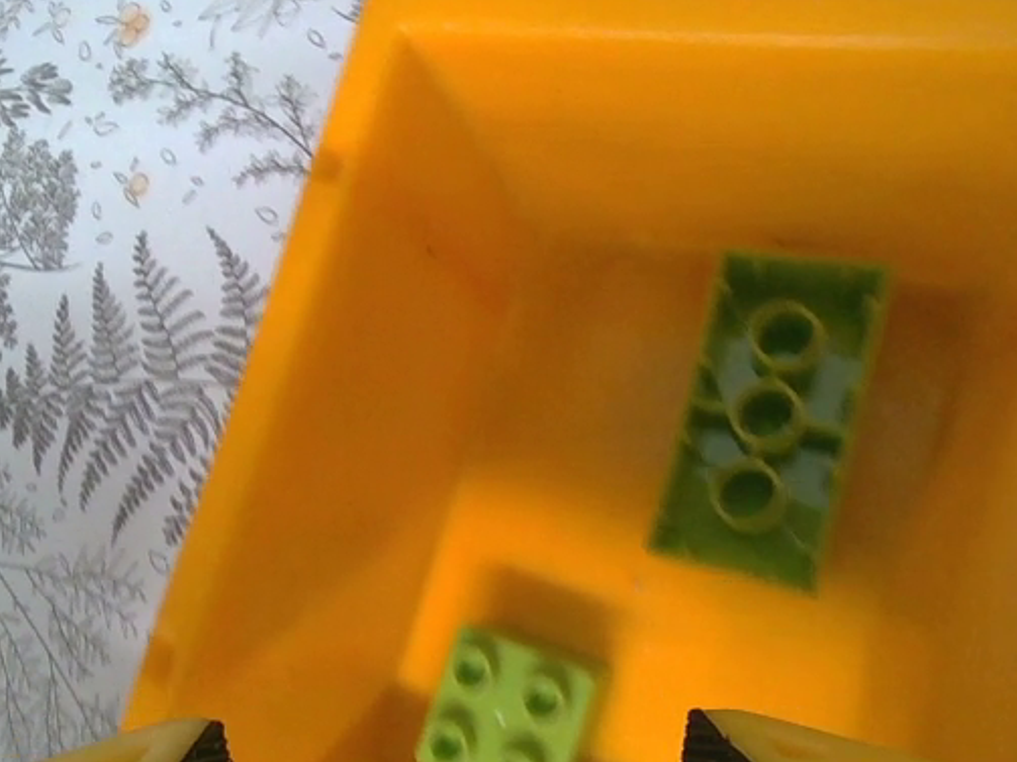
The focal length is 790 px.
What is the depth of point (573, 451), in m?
0.186
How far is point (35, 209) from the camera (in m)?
0.288
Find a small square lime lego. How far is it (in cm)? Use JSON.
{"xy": [506, 724], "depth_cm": 16.1}
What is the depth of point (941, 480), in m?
0.152
